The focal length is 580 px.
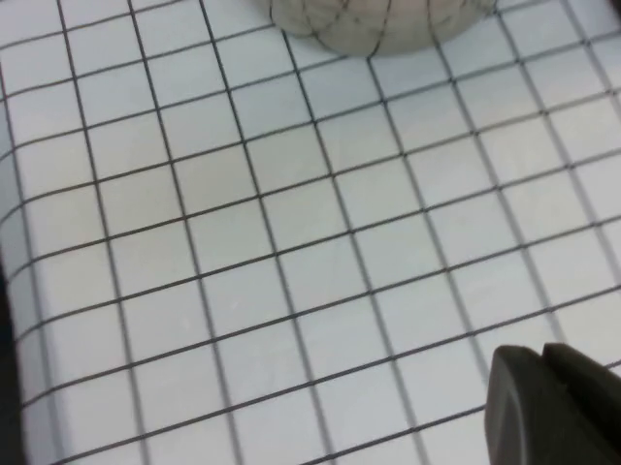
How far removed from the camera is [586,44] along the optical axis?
39.9 cm

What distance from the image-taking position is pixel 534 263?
0.35m

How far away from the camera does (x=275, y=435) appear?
0.32 meters

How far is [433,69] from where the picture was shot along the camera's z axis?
0.40 meters

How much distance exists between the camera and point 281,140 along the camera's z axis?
383 mm

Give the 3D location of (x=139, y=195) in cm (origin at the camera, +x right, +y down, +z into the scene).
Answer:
(-11.0, -2.5, 37.3)

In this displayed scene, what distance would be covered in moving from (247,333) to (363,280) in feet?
0.25

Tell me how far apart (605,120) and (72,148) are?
34.9cm

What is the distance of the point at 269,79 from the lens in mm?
398

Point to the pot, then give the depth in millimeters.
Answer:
(378,25), 363 millimeters

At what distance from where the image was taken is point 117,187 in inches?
14.76

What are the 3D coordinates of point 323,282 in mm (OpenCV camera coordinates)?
(7, 29, 351)

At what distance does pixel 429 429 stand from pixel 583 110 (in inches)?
9.01

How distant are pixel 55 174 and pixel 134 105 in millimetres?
69

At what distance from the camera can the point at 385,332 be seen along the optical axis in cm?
34.0
